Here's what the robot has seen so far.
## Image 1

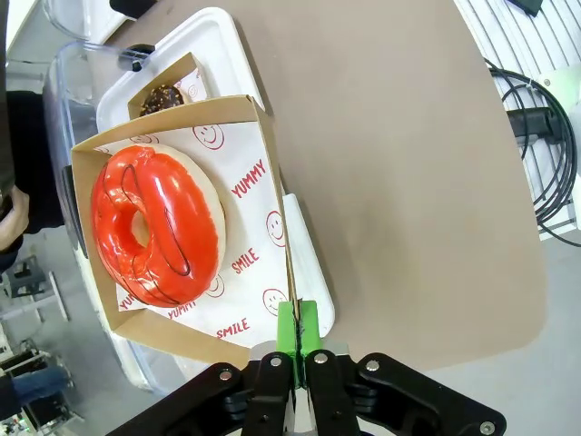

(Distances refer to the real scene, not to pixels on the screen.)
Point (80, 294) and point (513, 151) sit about 115.2 in from each other.
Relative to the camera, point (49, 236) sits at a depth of 94.5 in.
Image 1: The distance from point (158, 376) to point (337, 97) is 14.2 in.
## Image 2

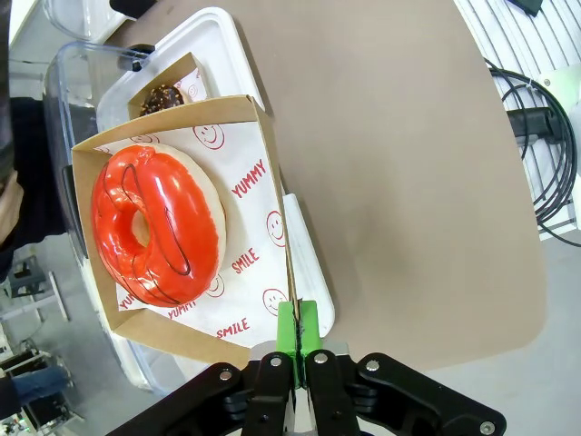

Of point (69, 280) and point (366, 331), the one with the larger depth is point (69, 280).
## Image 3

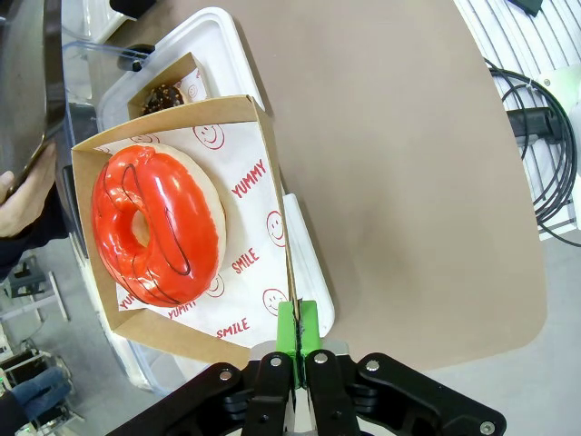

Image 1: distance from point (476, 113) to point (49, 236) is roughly 124.8 in
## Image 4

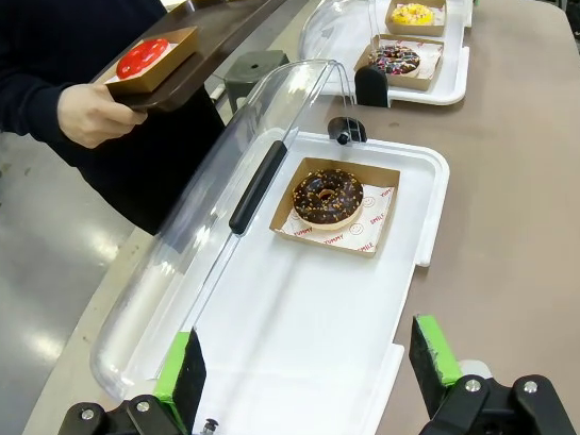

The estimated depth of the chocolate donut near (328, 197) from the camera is 19.5 in.
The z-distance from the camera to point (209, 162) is 15.4 in.
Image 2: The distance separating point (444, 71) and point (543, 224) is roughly 11.0 in.
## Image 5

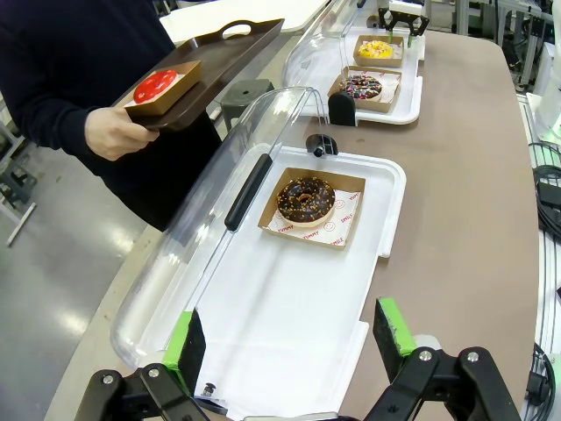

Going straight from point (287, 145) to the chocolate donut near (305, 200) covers 6.6 in.
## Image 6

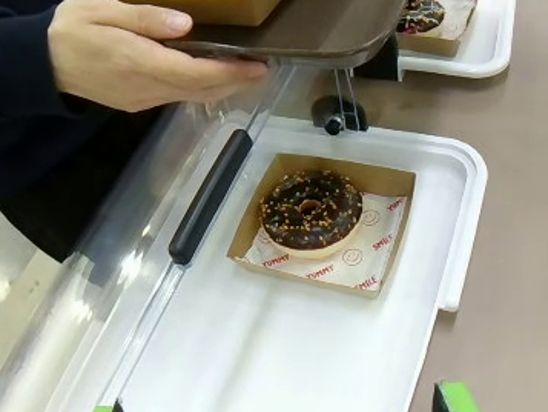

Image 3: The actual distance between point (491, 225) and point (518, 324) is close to 4.9 in.
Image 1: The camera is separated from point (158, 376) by 11.9 in.
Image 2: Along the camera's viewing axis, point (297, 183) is 15.1 in out.
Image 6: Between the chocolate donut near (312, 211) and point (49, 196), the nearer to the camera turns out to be the chocolate donut near (312, 211).
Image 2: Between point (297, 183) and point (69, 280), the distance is 110.6 in.
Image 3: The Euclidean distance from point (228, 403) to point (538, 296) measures 14.2 in.
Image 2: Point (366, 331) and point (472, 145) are 9.7 in apart.
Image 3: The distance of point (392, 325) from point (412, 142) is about 8.3 in.
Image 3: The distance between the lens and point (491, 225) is 11.9 in.
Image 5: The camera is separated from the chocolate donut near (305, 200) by 19.5 in.
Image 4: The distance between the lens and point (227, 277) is 19.6 in.
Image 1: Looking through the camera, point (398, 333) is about 14.4 in away.
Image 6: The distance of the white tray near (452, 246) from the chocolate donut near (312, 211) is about 5.0 in.
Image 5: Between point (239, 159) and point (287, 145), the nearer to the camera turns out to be point (239, 159).
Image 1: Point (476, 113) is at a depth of 11.4 in.
